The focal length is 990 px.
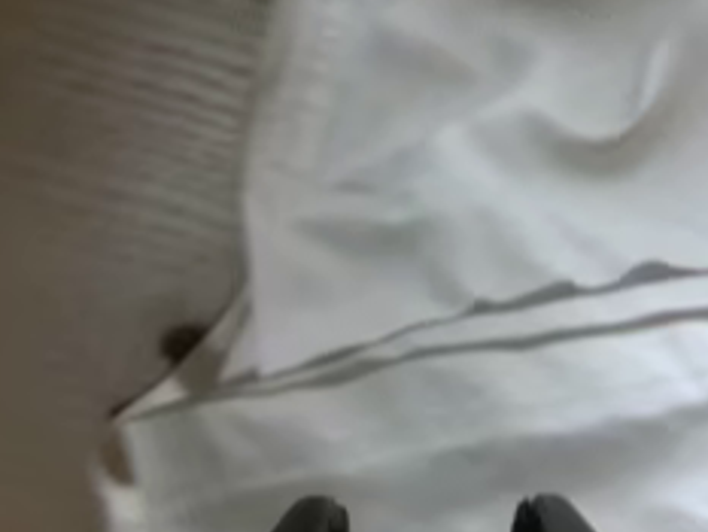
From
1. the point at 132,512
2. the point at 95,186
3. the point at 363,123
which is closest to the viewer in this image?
the point at 363,123

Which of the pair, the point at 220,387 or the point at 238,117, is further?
the point at 220,387

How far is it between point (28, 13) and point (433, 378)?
10.8 centimetres

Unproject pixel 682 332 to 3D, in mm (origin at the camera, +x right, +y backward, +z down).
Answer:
(66, -196, 13)

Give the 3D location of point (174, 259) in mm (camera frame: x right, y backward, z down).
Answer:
(-38, -214, -2)

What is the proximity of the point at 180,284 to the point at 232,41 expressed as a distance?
0.057 metres

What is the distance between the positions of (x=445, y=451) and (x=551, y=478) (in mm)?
24

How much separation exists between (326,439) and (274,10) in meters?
0.094

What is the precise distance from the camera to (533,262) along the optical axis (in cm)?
19.4

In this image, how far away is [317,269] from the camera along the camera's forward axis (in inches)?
7.80

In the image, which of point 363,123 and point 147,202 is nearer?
point 363,123

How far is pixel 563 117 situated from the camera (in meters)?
0.173

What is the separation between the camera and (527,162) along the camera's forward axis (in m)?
0.179

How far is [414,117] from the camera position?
0.178 m

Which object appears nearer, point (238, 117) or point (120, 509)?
point (238, 117)

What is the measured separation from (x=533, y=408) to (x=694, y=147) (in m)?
0.068

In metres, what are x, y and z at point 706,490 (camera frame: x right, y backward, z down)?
(0.077, -0.214, 0.049)

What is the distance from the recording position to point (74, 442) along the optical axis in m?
0.244

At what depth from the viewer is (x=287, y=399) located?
0.709 feet

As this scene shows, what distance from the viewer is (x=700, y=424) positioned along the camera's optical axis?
206 millimetres

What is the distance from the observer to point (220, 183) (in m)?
0.203

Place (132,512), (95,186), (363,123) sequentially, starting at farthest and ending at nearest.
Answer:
1. (132,512)
2. (95,186)
3. (363,123)

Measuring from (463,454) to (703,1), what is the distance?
0.110 meters
